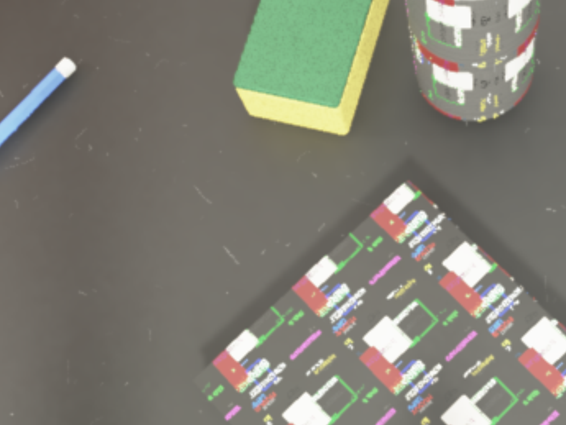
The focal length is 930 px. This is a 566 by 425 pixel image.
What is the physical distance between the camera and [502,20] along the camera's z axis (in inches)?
17.85

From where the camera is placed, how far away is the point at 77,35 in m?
0.632

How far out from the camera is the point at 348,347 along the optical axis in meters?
0.507

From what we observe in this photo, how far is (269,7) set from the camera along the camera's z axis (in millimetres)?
563

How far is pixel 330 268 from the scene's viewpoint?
0.525 metres
